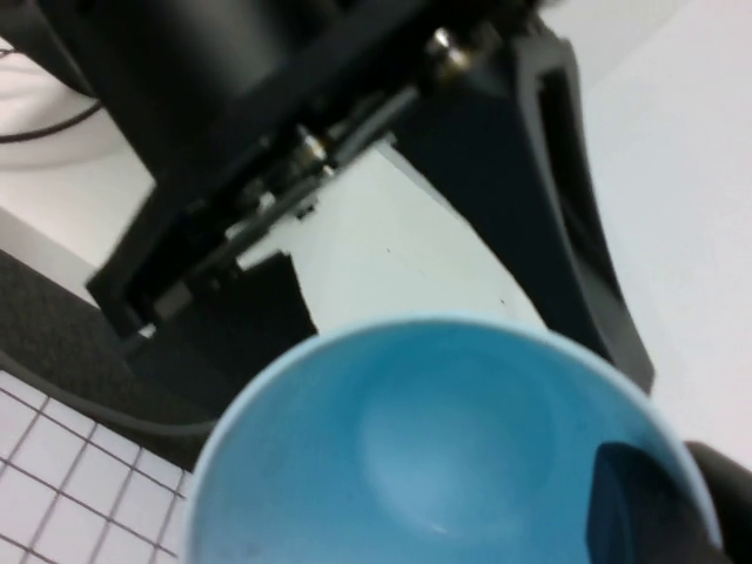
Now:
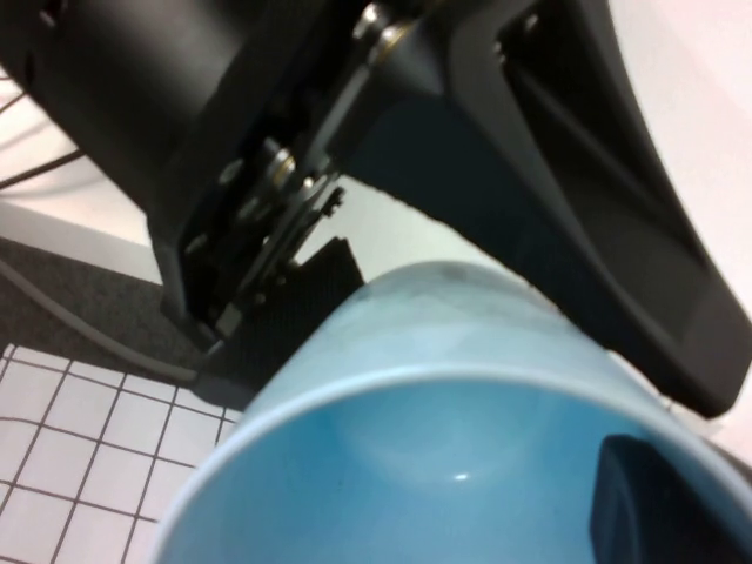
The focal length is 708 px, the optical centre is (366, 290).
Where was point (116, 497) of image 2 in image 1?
out of view
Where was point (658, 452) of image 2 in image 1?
on the gripper
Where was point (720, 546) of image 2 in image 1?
on the gripper
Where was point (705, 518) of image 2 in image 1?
on the gripper
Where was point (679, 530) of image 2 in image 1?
on the gripper
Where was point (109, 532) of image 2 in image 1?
out of view
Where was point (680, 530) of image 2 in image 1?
on the gripper
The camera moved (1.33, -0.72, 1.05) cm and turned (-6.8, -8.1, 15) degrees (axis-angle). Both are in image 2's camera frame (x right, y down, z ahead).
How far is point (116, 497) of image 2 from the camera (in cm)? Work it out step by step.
Match in image 1: out of view, so can't triangulate
Depth by eye: about 44.2 cm
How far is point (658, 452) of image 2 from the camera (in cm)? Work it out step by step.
Match in image 1: it moves with the camera, so can't triangulate
Depth by eye: about 10.5 cm
